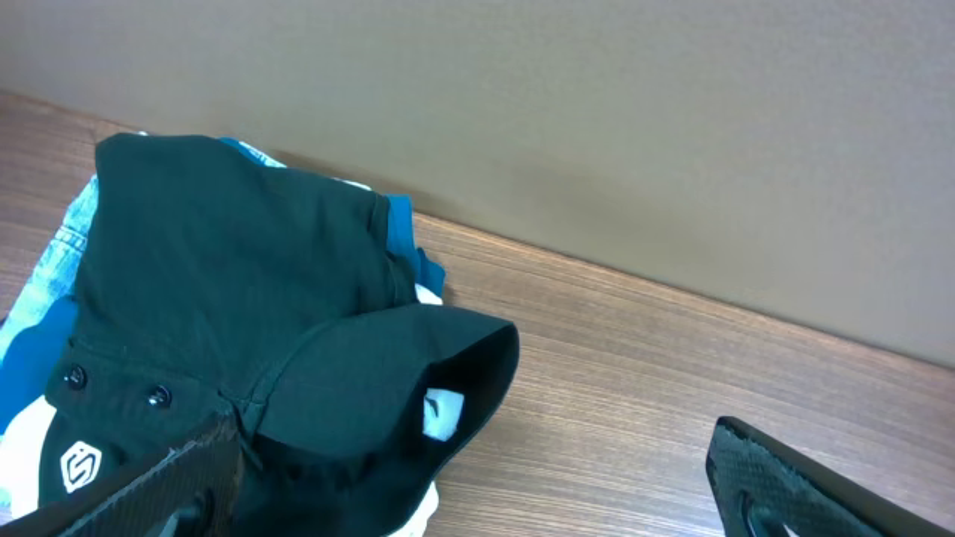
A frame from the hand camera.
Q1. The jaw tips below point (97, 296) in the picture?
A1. Yes.

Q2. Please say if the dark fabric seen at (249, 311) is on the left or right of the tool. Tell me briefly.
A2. Looks like left.

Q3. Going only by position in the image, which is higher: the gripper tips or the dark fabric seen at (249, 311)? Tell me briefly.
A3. The dark fabric seen at (249, 311) is higher in the image.

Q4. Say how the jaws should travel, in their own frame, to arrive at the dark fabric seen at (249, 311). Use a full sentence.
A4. Move the gripper 10.8 cm left, 4.6 cm down and 12.5 cm forward.

